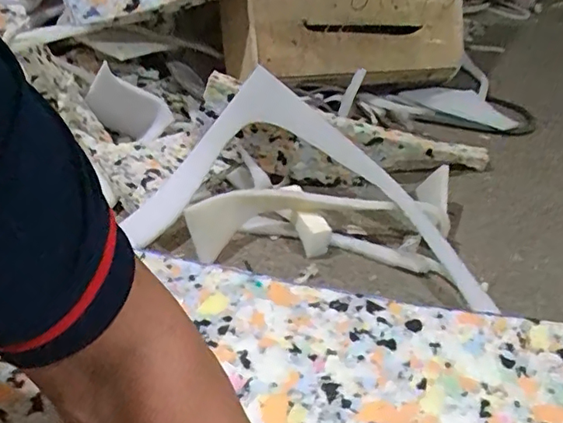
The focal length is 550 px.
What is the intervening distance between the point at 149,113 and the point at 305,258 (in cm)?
32.2

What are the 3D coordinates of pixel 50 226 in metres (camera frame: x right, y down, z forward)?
(-0.104, 0.007, 0.245)

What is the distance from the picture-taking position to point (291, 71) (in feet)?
3.110

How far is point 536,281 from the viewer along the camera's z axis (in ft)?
2.435

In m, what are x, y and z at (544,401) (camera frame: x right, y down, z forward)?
(0.209, 0.151, 0.433)

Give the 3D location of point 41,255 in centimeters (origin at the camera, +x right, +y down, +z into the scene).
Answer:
(-10.8, 2.0, 24.5)

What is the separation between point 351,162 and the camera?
757 millimetres

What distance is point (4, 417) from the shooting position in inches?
15.07

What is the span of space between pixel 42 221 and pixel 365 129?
645 millimetres

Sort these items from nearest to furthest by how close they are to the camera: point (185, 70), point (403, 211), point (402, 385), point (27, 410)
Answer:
point (27, 410) < point (402, 385) < point (403, 211) < point (185, 70)

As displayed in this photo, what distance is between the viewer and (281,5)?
904mm

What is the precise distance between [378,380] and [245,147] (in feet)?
1.491

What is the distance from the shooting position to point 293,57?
0.950 meters

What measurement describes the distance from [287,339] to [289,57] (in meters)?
0.603

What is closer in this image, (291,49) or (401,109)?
(291,49)

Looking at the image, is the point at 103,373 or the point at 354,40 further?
the point at 354,40

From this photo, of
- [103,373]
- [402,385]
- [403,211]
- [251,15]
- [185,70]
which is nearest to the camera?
[103,373]

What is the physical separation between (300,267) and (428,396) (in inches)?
11.92

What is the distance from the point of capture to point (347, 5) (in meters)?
1.003

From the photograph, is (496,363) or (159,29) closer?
(496,363)

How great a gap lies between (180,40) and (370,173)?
493 mm

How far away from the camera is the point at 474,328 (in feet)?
1.602

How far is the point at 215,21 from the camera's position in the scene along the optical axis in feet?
3.217
